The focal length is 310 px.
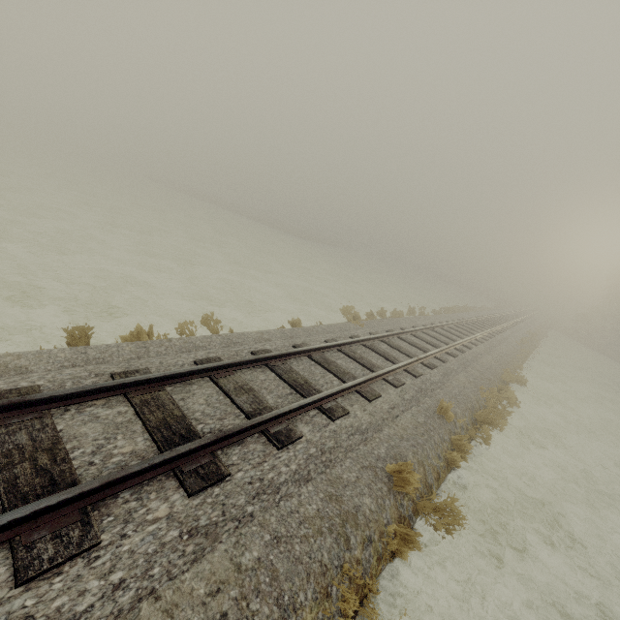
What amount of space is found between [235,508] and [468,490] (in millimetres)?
5833

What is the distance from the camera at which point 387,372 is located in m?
8.34

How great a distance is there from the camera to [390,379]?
816 centimetres

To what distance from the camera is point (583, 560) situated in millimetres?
6133

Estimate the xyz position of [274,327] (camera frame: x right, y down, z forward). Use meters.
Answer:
(-1.37, 0.69, 11.98)

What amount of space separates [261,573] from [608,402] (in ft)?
75.7

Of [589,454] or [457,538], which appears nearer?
[457,538]

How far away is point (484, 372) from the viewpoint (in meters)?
12.4

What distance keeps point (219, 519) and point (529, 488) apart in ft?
26.4

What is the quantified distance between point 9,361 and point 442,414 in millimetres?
8584

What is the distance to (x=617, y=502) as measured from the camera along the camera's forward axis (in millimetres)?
8383

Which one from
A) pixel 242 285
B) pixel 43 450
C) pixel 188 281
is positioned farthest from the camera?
pixel 242 285

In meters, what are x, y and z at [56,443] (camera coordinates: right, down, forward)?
(-2.84, 1.50, 3.48)

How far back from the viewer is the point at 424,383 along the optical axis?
8.93 metres

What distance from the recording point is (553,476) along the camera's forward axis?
8586 millimetres

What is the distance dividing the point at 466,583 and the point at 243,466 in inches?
164

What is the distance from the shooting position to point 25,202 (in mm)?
17094

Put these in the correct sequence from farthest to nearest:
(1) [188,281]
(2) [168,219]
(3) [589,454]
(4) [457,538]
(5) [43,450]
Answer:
(2) [168,219], (1) [188,281], (3) [589,454], (4) [457,538], (5) [43,450]

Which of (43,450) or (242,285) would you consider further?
(242,285)

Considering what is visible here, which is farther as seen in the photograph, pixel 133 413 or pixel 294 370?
pixel 294 370

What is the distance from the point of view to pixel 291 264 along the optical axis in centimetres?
2548
